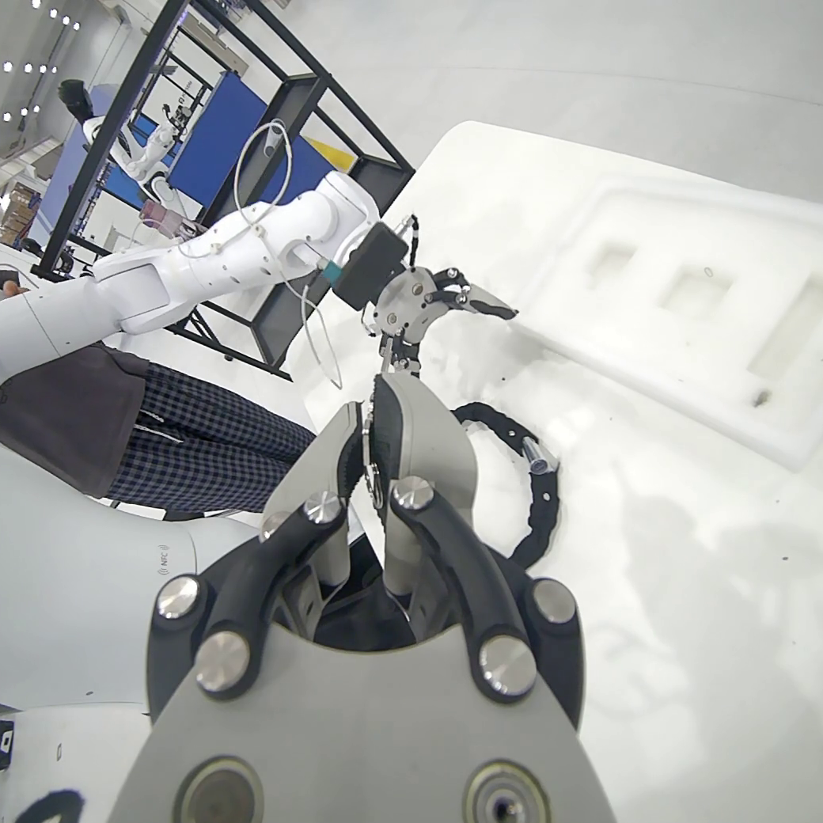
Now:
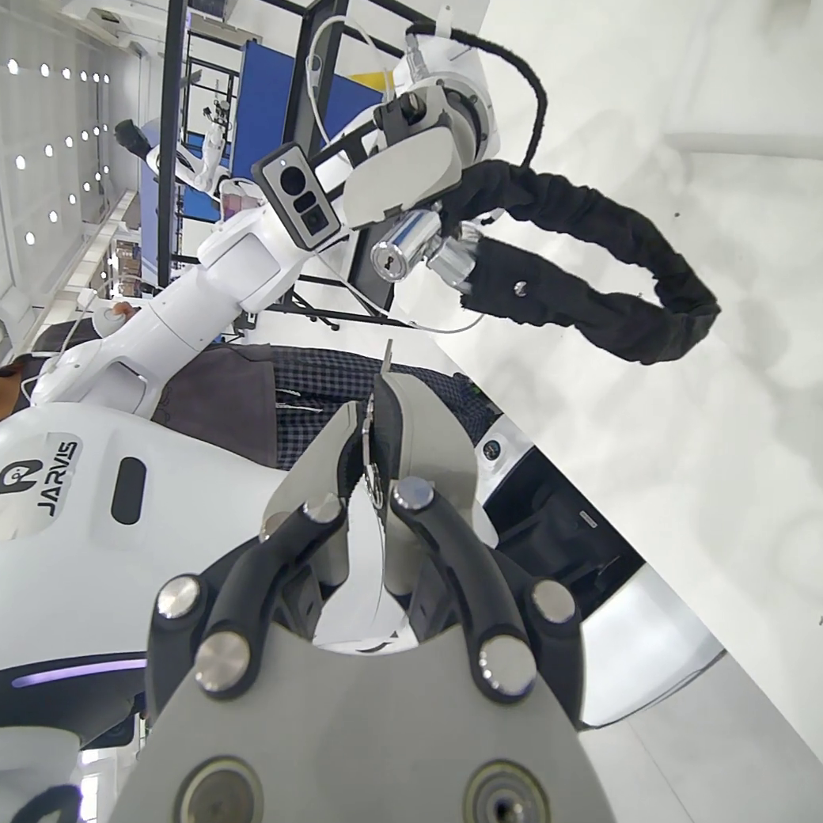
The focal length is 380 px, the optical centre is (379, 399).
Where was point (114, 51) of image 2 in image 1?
[97, 5]
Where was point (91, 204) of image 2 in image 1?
[3, 136]
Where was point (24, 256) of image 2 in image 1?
out of view
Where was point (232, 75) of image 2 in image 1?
[205, 87]
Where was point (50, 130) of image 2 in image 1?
out of view
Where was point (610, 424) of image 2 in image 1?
hidden
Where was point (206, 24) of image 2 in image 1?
[198, 29]
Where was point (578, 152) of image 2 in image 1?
hidden
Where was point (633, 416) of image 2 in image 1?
hidden
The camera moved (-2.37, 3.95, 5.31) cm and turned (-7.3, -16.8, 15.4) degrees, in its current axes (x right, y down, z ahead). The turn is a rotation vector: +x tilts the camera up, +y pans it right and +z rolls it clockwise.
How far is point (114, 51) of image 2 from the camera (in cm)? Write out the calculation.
Match in image 1: (97, 5)
Lens distortion: too large to triangulate
Depth ≈ 483.5 cm
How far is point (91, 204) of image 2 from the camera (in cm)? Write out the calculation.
Match in image 1: (3, 136)
Lens distortion: too large to triangulate
Depth ≈ 568.8 cm
